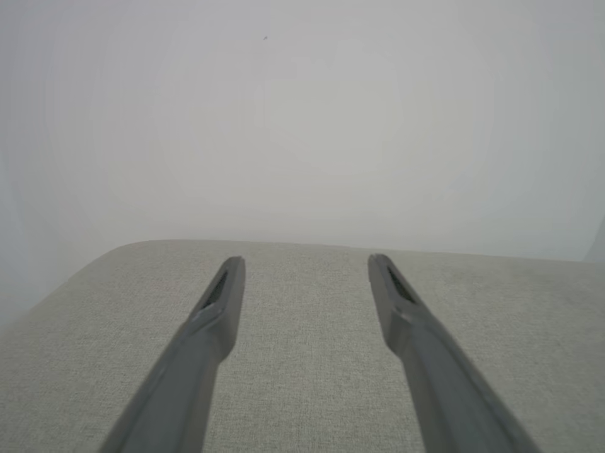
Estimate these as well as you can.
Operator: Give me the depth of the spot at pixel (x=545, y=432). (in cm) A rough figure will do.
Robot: 22 centimetres
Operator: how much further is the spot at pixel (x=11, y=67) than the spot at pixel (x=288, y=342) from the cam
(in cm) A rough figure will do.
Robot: 28 centimetres
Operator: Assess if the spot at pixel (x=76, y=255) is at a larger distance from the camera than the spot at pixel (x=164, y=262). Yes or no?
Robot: Yes
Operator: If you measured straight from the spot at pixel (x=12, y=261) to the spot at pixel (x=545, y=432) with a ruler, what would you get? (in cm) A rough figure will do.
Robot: 102 centimetres
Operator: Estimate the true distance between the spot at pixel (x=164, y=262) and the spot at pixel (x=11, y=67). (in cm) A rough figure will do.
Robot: 52 centimetres
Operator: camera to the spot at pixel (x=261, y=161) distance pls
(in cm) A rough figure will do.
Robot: 65 centimetres
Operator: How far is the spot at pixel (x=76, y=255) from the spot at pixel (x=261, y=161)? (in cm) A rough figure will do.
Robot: 52 centimetres
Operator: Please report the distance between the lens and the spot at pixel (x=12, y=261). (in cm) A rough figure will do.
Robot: 72 centimetres
